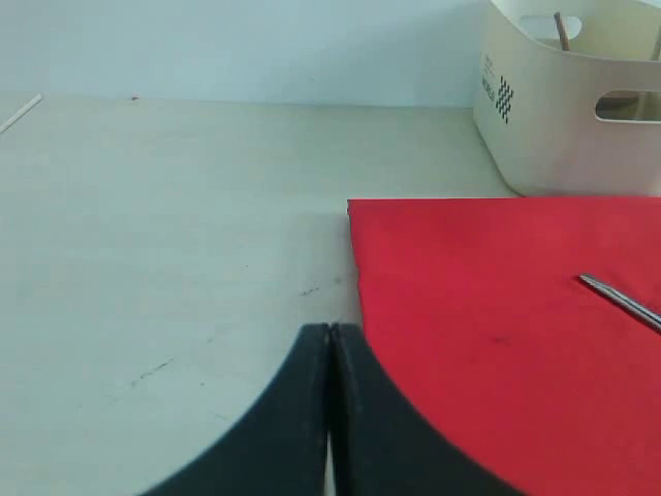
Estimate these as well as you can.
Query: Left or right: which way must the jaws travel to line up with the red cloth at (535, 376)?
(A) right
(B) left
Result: (A)
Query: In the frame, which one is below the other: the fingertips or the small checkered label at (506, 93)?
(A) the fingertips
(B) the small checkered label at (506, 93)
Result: (A)
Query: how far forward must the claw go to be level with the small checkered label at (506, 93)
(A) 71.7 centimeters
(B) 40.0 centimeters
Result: (B)
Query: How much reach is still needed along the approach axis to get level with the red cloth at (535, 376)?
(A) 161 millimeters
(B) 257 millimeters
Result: (A)
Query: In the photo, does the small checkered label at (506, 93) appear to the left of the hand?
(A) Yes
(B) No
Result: (B)
